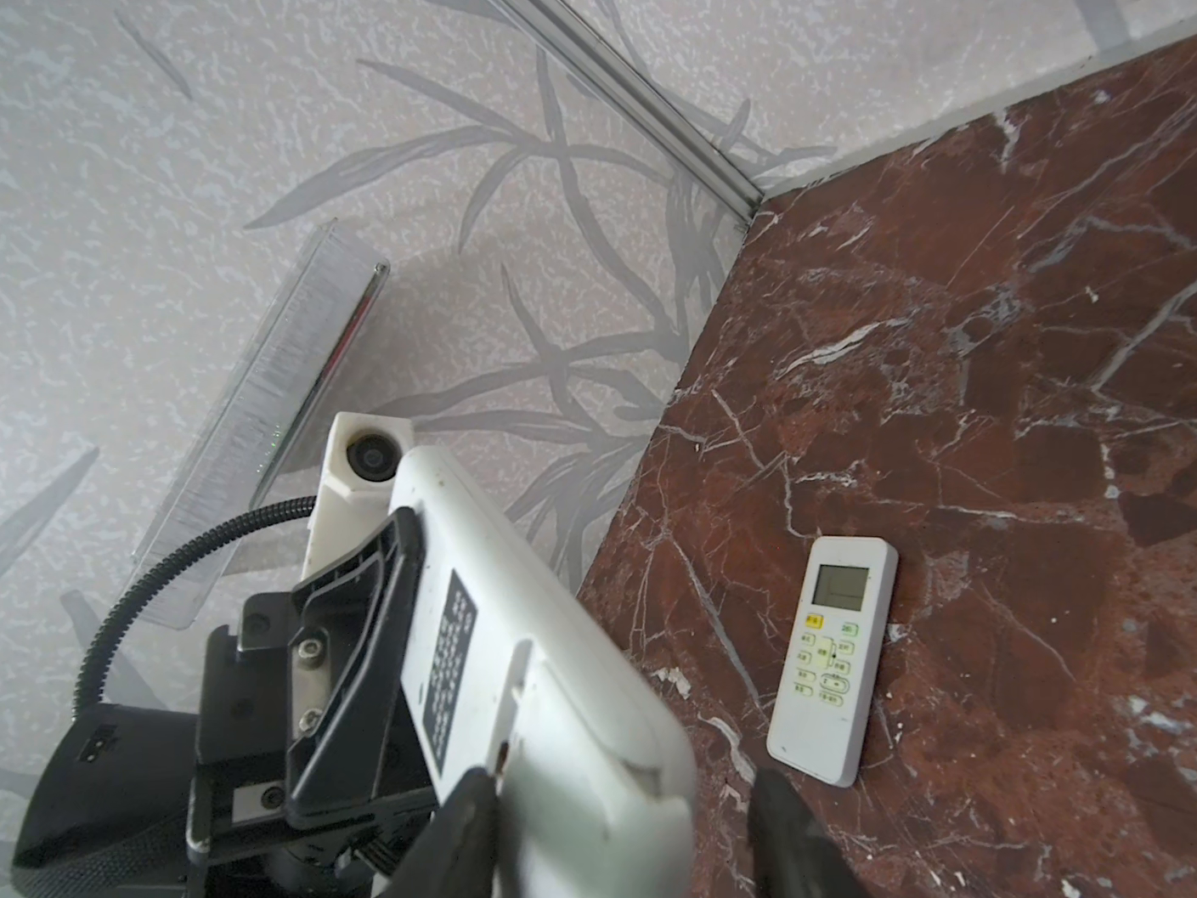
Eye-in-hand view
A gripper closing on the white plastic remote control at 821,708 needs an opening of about 5.3 centimeters.
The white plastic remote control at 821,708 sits 32.8 centimeters from the camera.
